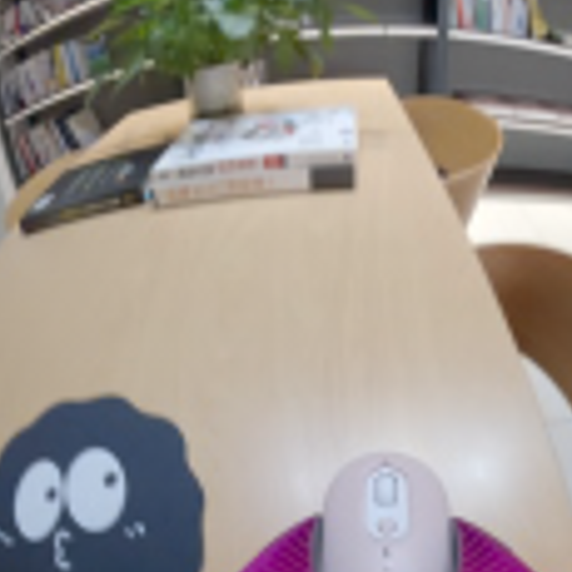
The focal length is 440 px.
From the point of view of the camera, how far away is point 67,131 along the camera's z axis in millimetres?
2018

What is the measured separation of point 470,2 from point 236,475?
203.7cm

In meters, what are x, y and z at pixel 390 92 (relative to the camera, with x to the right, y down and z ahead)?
(0.215, -0.455, 0.915)

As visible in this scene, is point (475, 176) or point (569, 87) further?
point (569, 87)

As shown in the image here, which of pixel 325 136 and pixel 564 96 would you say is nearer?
pixel 325 136

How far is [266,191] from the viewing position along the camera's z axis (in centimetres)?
53.8

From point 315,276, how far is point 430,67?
186.0 cm

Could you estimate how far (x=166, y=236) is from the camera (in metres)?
0.505

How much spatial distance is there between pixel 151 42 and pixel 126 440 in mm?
562

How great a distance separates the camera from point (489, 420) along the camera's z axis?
0.848ft

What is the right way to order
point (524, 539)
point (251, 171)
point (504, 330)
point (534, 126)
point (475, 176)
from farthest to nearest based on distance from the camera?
point (534, 126) → point (475, 176) → point (251, 171) → point (504, 330) → point (524, 539)

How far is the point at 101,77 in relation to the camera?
64.8 cm

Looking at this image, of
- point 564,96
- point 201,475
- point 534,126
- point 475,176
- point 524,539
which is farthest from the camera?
point 564,96

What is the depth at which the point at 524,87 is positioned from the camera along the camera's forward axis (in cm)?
188.9

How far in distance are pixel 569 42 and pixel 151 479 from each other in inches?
90.31

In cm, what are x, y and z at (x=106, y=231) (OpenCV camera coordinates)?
(-24.3, -8.0, 54.7)

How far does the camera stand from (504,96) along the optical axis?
1907 millimetres

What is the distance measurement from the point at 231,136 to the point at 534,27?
71.44 inches

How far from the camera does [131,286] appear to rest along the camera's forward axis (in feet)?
1.435

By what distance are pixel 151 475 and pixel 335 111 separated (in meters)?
0.562

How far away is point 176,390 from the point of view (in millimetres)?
321

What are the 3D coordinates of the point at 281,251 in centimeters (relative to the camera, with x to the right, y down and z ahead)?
(-0.6, -3.6, 44.3)

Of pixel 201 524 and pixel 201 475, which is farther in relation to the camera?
pixel 201 475
